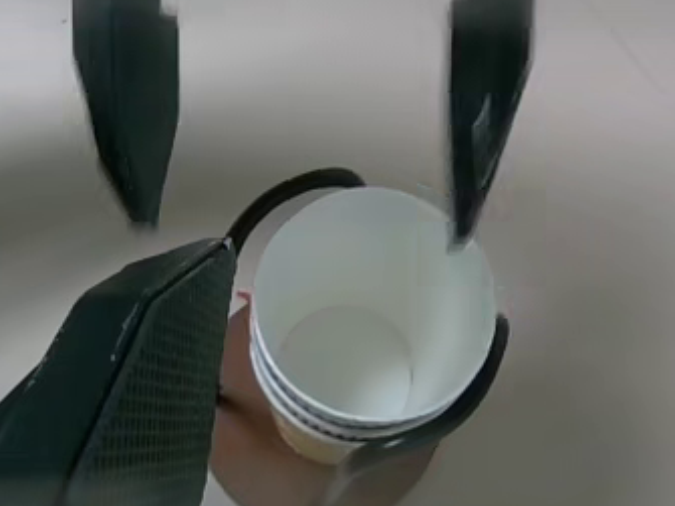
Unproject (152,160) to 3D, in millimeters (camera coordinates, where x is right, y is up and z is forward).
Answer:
(-40, 20, 176)

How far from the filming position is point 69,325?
0.08 meters

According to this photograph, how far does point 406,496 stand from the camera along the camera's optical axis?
0.32 metres

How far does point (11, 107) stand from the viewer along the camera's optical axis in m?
0.38

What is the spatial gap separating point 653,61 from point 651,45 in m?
0.01

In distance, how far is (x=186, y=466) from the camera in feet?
0.28

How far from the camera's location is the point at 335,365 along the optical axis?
0.33 metres

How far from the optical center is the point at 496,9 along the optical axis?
0.503 feet

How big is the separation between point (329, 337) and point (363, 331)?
0.01 meters

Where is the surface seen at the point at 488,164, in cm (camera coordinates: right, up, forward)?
(3.2, 1.9, 16.3)

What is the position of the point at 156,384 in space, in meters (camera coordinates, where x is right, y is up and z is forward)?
(-0.017, -0.012, 0.077)

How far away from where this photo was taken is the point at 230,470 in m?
0.32

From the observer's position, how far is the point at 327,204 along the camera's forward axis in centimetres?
25.8

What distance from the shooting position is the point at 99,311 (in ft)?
0.26
